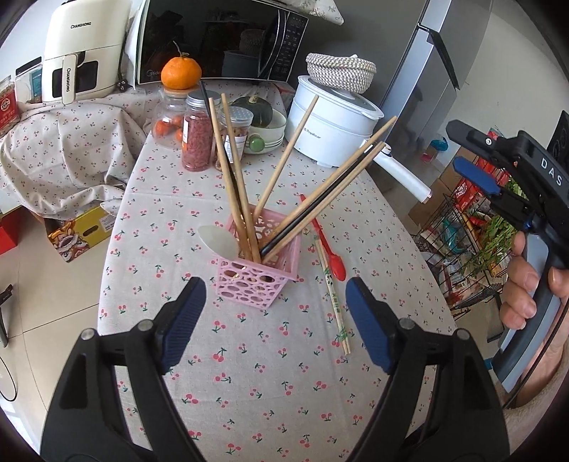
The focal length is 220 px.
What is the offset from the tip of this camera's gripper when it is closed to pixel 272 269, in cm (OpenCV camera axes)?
(-0.2, 0.6, 5.8)

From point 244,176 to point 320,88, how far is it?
27.6cm

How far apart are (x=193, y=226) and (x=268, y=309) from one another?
0.162 m

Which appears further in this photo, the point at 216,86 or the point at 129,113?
the point at 216,86

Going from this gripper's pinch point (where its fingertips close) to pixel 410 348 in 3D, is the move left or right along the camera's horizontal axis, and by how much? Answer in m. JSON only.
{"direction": "right", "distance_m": 0.047}

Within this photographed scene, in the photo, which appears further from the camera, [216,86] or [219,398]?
[216,86]

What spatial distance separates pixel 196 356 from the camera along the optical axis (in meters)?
0.199

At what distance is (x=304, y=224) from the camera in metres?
0.218

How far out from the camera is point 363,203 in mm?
478

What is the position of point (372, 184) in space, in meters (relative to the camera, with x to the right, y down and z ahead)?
(0.267, -0.108, 0.552)

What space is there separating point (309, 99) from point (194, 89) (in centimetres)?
24.9

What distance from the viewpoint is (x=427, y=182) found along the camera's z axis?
72.76 inches

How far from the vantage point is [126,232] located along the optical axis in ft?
0.877

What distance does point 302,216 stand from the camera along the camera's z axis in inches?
8.86

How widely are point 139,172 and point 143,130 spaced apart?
217 mm

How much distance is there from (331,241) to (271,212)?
17.6cm

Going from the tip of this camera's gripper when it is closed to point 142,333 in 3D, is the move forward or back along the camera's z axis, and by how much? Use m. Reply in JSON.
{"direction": "back", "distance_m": 0.068}

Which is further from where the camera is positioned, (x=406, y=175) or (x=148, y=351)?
(x=406, y=175)

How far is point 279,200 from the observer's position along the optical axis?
1.323 ft

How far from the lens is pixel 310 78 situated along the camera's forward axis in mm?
456

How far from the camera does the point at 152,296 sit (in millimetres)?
228

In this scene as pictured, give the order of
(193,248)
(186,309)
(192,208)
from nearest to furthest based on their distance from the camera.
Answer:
1. (186,309)
2. (193,248)
3. (192,208)

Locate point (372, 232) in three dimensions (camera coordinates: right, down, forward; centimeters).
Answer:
(20.2, 1.8, 42.1)

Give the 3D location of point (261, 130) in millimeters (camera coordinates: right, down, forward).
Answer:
(-28, -187, 415)

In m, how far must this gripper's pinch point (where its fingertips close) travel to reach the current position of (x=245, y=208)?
0.102

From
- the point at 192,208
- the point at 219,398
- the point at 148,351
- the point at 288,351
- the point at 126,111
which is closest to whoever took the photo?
the point at 148,351

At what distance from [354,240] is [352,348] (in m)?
0.202
